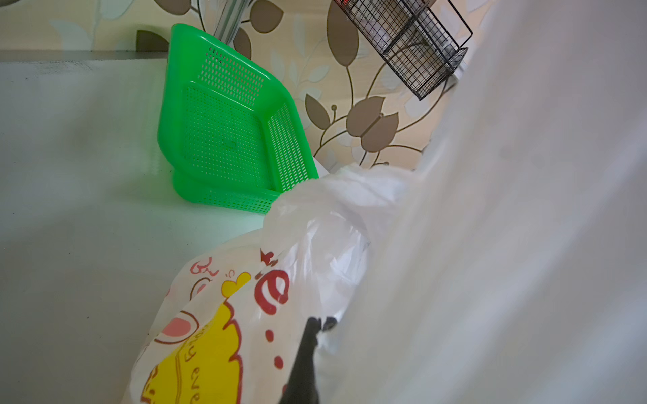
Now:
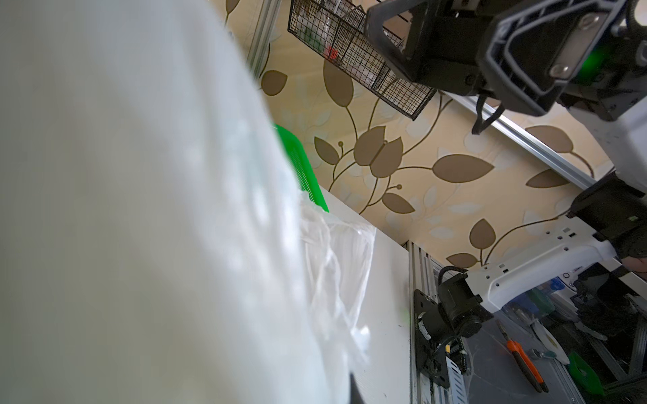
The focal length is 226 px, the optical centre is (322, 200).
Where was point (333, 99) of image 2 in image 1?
[334, 54]
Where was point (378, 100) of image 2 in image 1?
[383, 66]
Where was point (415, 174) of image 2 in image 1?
[404, 154]
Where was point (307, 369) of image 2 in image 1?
moved
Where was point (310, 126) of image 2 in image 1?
[303, 80]
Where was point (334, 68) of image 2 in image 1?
[342, 17]
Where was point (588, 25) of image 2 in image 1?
out of view
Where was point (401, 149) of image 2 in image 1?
[395, 125]
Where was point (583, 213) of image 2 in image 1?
moved
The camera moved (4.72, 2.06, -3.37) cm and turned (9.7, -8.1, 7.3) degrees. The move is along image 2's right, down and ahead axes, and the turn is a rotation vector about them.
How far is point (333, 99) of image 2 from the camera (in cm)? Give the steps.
Match in image 1: (334, 54)
Lens distortion: small, but non-square pixels can throw off triangulation
Depth by eye ≈ 69.3 cm
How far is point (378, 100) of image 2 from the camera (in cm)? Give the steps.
Match in image 1: (383, 66)
Lens distortion: small, but non-square pixels can throw off triangulation
Depth by eye ≈ 65.4 cm
